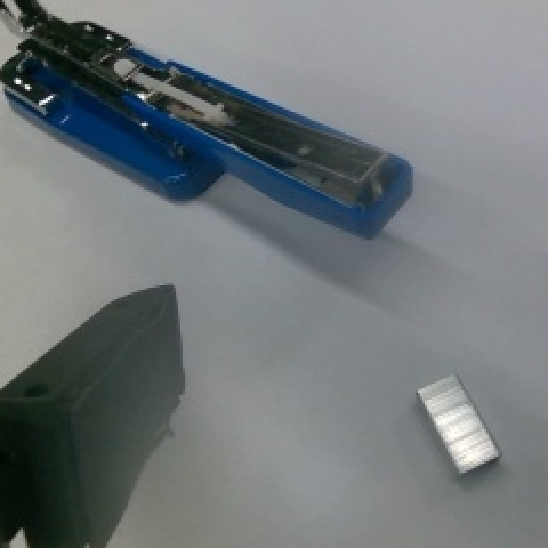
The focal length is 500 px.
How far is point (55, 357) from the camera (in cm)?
6.8
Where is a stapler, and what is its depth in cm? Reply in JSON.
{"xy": [211, 131], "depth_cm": 16.6}
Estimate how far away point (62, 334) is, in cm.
16.8
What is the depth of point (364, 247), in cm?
17.1
